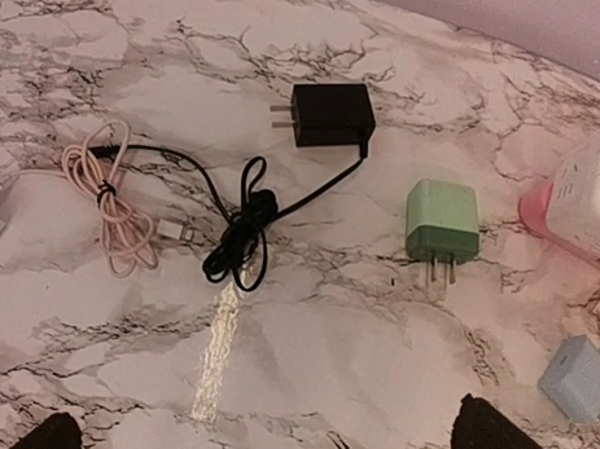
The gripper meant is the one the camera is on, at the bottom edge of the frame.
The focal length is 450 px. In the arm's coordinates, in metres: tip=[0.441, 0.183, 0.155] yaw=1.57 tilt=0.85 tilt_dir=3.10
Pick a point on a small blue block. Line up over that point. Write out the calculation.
Small blue block: at (579, 379)
Going straight down, the gripper lands at: (246, 413)
Gap right in the picture ≈ 0.204 m
Gap up in the picture ≈ -0.002 m
Picture right, in the arm's axes = (cos(yaw), sin(yaw)) = (cos(1.57), sin(1.57)) = (0.001, 1.000)
Picture up, in the arm's axes = (-sin(yaw), cos(yaw)) = (-1.000, 0.001)
Move = gap right × picture right + gap up × picture up = 0.204 × (0.001, 1.000) + (-0.002) × (-1.000, 0.001) = (0.002, 0.204) m
New position = tip + move = (0.441, 0.183) + (0.002, 0.204) = (0.443, 0.387) m
Length of the move = √(0.002² + 0.204²) = 0.204 m
Lined up before moving (within 0.02 m)? 0.204 ≥ 0.02, so no
